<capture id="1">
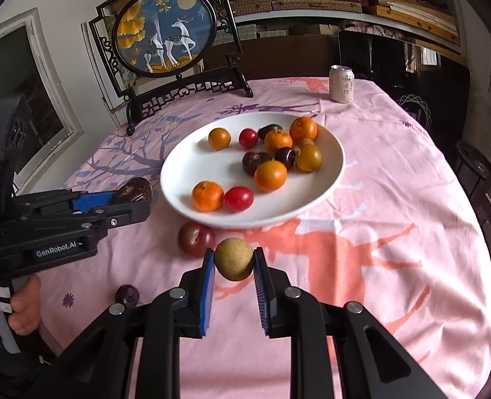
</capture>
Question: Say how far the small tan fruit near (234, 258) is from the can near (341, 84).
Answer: 486 mm

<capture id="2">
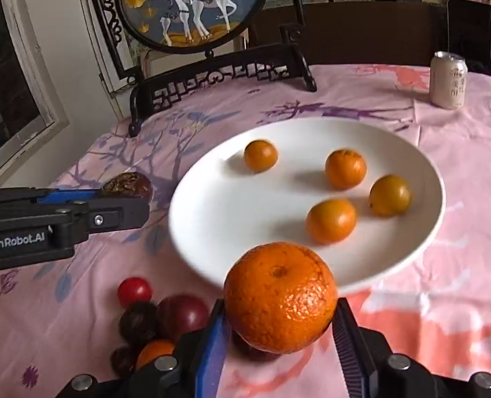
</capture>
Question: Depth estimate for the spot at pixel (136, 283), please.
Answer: 236 mm

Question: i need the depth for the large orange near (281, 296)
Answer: 98 mm

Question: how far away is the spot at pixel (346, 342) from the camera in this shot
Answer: 85 mm

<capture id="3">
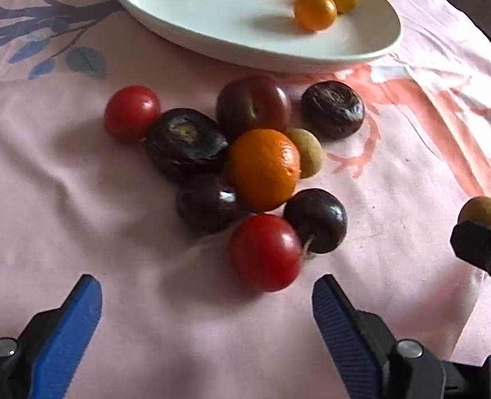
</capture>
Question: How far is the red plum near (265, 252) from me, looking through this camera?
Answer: 137 mm

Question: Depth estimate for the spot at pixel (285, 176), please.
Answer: 152 mm

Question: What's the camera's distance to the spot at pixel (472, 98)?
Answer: 276 mm

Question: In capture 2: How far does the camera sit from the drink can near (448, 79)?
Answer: 365 mm

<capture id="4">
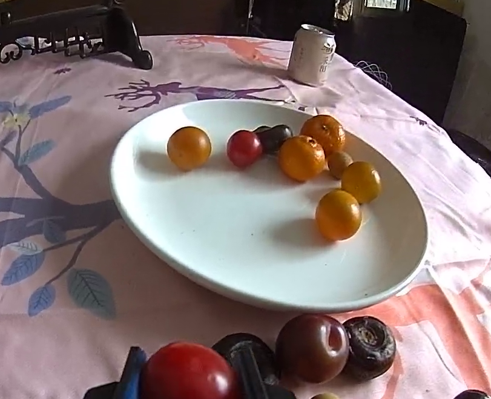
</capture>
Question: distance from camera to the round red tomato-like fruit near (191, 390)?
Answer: 93 mm

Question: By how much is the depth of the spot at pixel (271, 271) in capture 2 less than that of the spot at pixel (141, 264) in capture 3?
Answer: 41 mm

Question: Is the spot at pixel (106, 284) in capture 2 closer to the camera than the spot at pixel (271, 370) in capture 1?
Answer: no

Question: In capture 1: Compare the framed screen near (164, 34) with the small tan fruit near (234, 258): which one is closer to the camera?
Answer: the small tan fruit

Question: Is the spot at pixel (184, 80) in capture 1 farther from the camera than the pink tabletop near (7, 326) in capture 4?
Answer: yes

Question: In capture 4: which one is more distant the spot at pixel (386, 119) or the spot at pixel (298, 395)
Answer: the spot at pixel (386, 119)

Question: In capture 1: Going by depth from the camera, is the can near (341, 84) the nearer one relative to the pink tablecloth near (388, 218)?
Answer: no

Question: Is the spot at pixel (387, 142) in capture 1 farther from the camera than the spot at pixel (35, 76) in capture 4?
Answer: no

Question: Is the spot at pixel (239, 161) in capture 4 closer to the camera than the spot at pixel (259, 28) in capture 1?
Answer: yes

